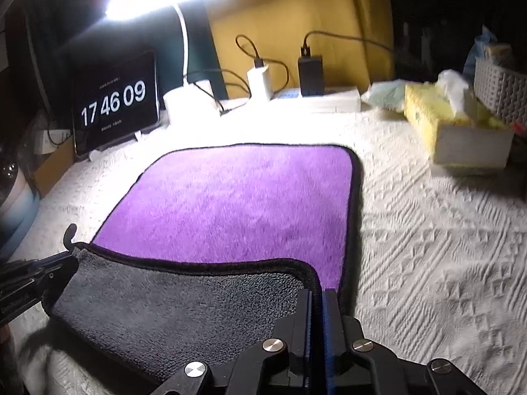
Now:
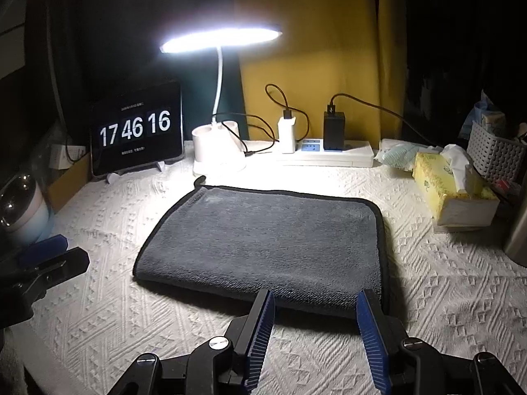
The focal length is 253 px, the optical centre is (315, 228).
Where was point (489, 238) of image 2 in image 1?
[505, 187]
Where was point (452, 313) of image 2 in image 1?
[454, 280]
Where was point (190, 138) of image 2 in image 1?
[164, 104]
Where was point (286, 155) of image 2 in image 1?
[259, 106]
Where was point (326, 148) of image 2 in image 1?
[304, 94]
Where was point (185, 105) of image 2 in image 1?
[160, 73]
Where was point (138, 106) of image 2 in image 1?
[115, 82]
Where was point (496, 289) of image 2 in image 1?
[517, 249]
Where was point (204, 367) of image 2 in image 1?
on the gripper
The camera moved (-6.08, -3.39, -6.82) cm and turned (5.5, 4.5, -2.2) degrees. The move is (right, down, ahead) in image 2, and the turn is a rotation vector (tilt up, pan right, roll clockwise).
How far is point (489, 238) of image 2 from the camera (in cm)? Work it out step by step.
Same point in image 1: (505, 187)
Lens distortion: too large to triangulate
Depth ≈ 32.1 cm
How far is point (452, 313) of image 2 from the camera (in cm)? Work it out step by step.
Same point in image 1: (454, 280)
Lens distortion: too large to triangulate
Depth ≈ 23.4 cm
